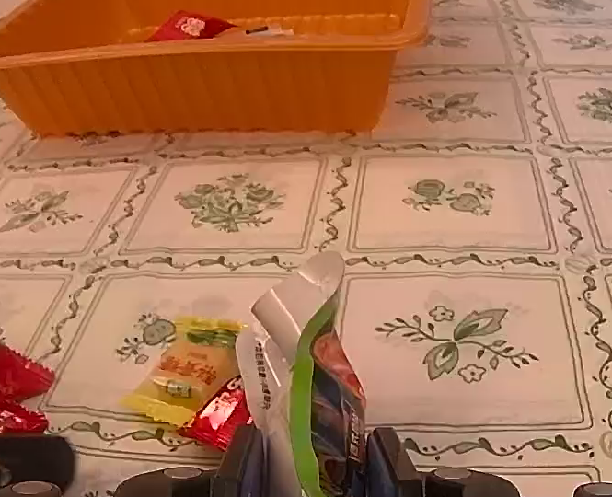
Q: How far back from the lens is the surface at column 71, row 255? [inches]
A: 11.9 inches
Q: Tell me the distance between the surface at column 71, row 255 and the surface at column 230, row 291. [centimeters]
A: 8.6 centimeters
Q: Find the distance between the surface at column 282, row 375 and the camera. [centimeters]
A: 12.2 centimeters
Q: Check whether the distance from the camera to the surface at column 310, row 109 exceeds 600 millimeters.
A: no
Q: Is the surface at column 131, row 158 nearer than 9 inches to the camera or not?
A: no
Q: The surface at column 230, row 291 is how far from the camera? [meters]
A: 0.266 meters
